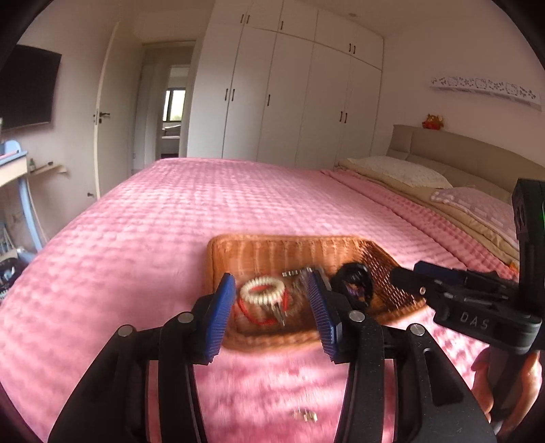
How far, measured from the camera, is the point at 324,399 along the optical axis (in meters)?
0.151

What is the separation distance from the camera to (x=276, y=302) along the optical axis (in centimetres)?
24.2

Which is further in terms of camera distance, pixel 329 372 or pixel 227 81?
pixel 227 81

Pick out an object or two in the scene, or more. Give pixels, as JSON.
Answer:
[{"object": "cream bead bracelet", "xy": [262, 289]}, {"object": "black ring", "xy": [353, 276]}]

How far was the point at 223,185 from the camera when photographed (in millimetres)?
755

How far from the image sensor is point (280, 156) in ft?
7.002

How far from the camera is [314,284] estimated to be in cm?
10.7

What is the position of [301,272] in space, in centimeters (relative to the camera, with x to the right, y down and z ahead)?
(4.4, 6.9, 30.4)

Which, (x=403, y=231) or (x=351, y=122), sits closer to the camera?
(x=403, y=231)

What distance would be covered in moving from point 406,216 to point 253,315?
825mm

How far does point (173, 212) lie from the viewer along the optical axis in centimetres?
48.2

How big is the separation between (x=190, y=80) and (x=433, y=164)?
2.499 metres

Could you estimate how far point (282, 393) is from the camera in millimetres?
156

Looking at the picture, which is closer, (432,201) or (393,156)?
(432,201)

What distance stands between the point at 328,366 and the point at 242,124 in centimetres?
208.1

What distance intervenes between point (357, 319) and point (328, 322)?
1.2 cm

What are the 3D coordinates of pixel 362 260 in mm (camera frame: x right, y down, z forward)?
(168, 65, 363)

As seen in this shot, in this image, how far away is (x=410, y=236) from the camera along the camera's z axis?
599mm
